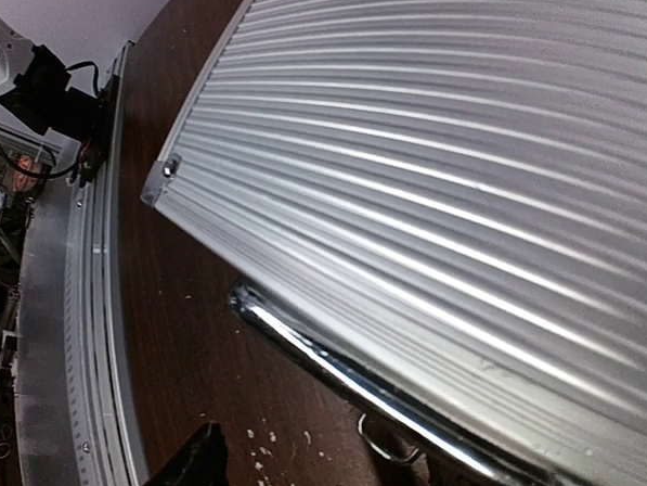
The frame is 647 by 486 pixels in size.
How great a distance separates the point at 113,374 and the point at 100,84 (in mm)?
534

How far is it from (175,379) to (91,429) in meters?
0.139

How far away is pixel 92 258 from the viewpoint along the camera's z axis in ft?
0.962

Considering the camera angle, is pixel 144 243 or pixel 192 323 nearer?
pixel 192 323

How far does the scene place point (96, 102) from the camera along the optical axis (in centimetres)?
39.7

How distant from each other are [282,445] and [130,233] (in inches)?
7.88

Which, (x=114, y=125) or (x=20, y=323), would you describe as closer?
(x=114, y=125)

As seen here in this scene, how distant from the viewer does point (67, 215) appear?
394mm

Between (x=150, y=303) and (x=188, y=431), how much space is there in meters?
0.086

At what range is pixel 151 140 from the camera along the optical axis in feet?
0.913

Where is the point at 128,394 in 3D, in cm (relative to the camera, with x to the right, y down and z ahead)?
(-12.9, 10.0, 20.7)

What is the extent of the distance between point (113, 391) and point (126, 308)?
6.2 centimetres

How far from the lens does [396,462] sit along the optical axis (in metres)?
0.103

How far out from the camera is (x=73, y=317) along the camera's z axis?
0.974 ft

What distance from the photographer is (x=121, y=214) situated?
276mm

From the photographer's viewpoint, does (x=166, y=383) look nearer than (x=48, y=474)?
Yes

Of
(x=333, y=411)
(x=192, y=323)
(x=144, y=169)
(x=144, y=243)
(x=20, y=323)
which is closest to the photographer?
(x=333, y=411)

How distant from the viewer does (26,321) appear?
45.5 cm

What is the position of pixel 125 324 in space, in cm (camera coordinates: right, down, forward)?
(-13.8, 5.7, 22.7)

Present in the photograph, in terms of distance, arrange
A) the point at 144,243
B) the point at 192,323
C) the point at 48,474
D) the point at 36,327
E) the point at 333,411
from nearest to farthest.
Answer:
the point at 333,411 < the point at 192,323 < the point at 144,243 < the point at 48,474 < the point at 36,327

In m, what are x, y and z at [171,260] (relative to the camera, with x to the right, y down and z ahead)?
(-0.090, 0.011, 0.206)

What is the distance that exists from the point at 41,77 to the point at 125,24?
25.7cm

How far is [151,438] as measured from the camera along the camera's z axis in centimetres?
18.2
